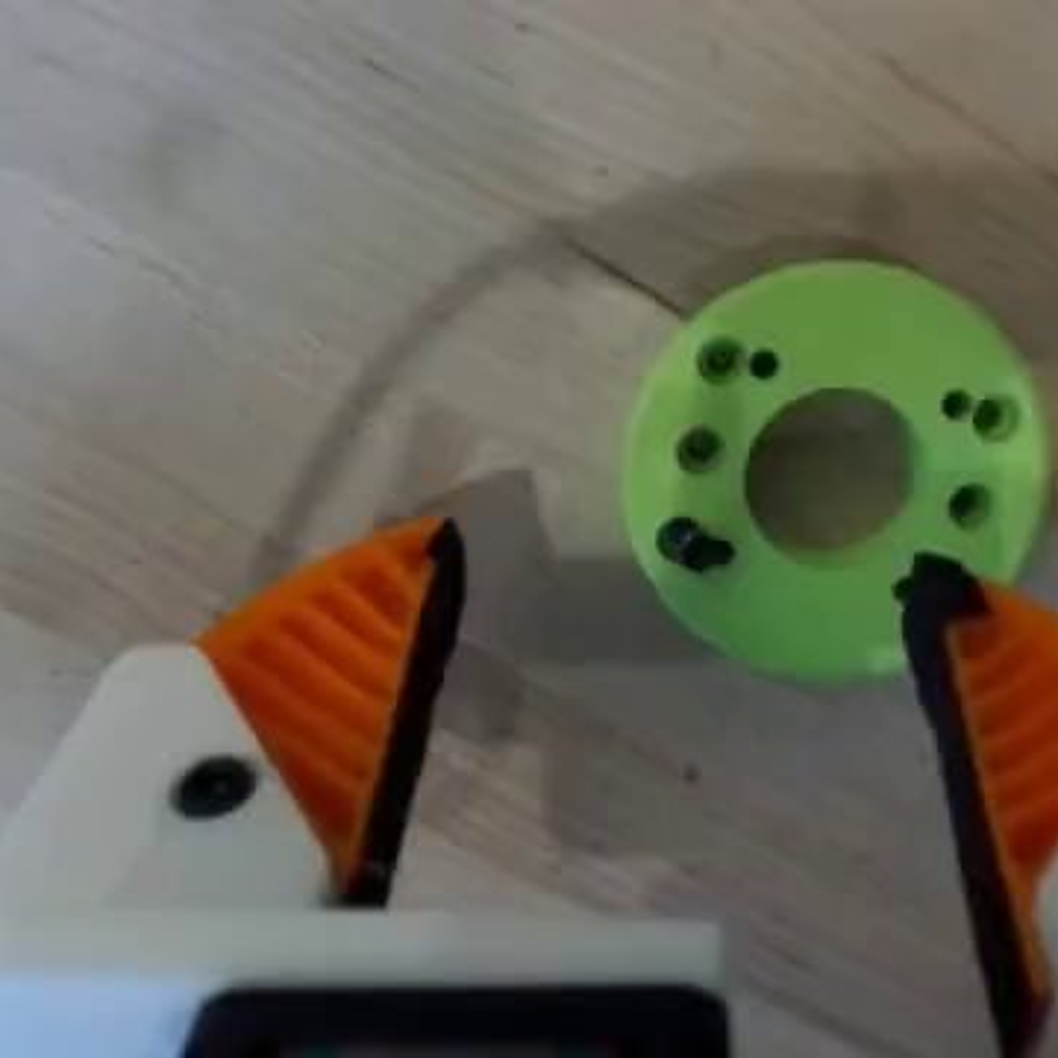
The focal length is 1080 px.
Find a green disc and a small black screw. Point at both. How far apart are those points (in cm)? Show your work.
Green disc: pixel (836, 324), depth ≈ 21.4 cm
Small black screw: pixel (692, 545), depth ≈ 22.2 cm
Offset in the image plane ≈ 5.3 cm
Depth offset = 22.2 − 21.4 = 0.8 cm
Total distance = √(offset in the image plane² + depth offset²) = √(5.3² + 0.8²) = 5.4 cm
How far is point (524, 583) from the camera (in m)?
0.245
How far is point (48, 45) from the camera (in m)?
0.228
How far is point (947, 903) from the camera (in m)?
0.258
